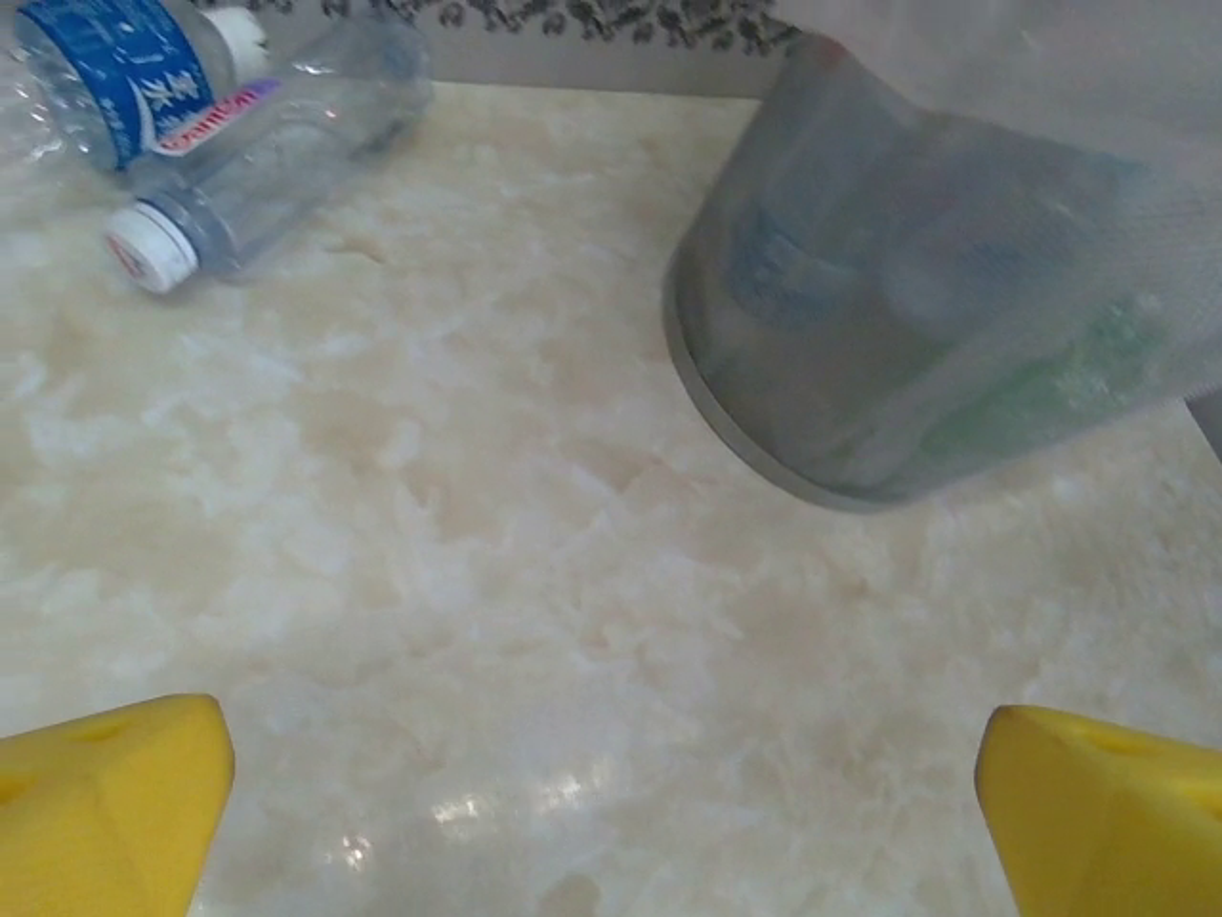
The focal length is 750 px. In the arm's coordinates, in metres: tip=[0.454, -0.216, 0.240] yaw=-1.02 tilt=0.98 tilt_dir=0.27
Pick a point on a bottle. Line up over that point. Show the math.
Bottle: pixel (222, 186)
Where the gripper would land: (373, 806)
Error right in the image ≈ -0.099 m
Error up in the image ≈ 0.227 m
Image right, in the arm's axes = (cos(yaw), sin(yaw)) = (cos(-1.02), sin(-1.02)) = (0.523, -0.852)
Image up, in the arm's axes = (-sin(yaw), cos(yaw)) = (0.852, 0.523)
Move = error right * image right + error up * image up = -0.099 * (0.523, -0.852) + 0.227 * (0.852, 0.523) = (0.142, 0.203) m
Target = tip + move = (0.454, -0.216) + (0.142, 0.203) = (0.596, -0.013) m
Length of the move = sqrt(0.142^2 + 0.203^2) = 0.248 m
Lined up to begin with (within 0.02 m)? 0.248 >= 0.02, so no
